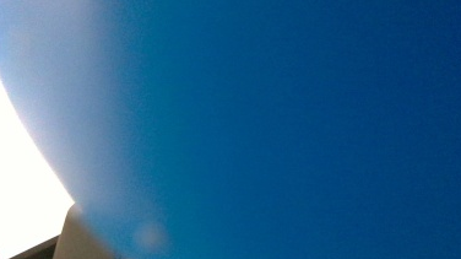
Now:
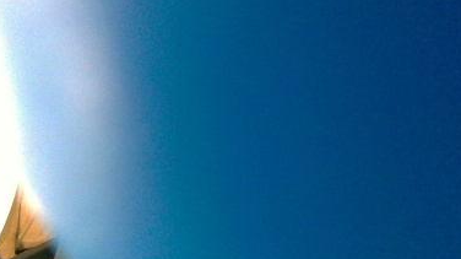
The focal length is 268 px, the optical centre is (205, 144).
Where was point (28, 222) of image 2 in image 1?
out of view
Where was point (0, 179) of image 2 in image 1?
out of view
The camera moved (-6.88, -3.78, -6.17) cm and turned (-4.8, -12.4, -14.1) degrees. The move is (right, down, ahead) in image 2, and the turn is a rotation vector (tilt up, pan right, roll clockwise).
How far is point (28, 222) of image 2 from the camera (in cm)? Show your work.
In image 1: out of view, so can't triangulate
Depth ≈ 36.3 cm
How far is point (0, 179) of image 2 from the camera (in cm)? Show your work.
In image 1: out of view, so can't triangulate
Depth ≈ 32.9 cm
